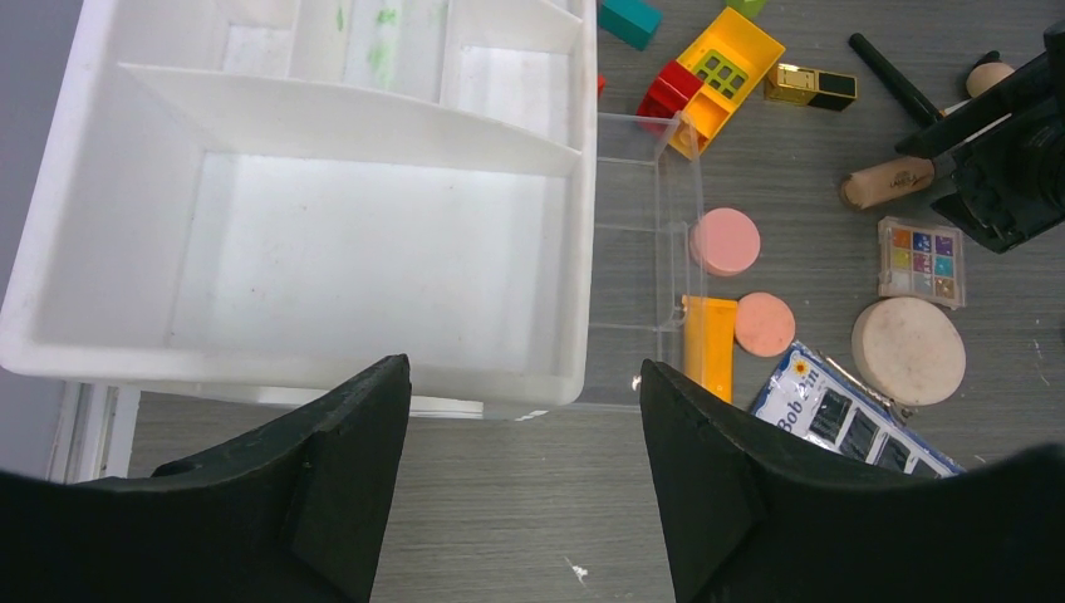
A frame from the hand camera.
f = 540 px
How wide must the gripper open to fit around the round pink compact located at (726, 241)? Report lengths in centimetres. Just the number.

5.4

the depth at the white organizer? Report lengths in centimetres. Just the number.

22.3

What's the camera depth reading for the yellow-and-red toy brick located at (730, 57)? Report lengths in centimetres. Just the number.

49.4

